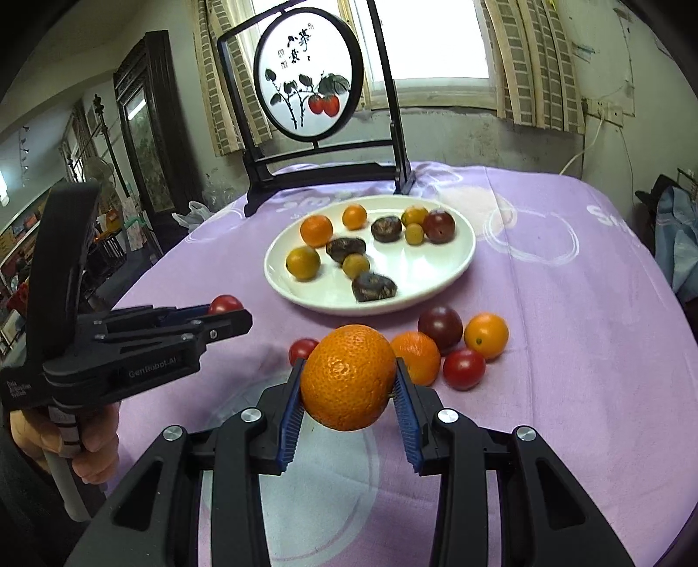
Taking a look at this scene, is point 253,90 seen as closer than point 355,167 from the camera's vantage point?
No

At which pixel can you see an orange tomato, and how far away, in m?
(485, 336), 0.186 m

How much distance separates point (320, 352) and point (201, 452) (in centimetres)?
5.8

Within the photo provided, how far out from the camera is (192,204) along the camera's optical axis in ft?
3.60

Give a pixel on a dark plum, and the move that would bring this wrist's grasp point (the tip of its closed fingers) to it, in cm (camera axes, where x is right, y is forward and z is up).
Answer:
(439,328), offset (6.8, 7.1, 1.2)

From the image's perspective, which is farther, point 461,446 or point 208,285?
point 208,285

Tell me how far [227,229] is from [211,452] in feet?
1.77

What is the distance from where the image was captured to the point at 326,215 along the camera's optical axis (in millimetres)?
408

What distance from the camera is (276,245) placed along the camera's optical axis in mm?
348

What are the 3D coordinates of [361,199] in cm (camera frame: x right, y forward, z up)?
(1.7, 41.1, 15.7)

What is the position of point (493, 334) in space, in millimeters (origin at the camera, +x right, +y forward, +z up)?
(109, 184, -29)

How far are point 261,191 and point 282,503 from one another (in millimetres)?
621

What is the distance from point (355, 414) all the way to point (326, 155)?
48.65 inches

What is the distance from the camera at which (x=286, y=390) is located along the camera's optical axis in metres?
0.09

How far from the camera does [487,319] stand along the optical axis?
19.2 cm

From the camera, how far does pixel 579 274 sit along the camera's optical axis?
0.23m

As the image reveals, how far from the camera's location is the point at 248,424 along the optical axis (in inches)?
2.77

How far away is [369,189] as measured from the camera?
1.665 feet

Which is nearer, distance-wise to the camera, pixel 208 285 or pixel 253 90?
pixel 208 285
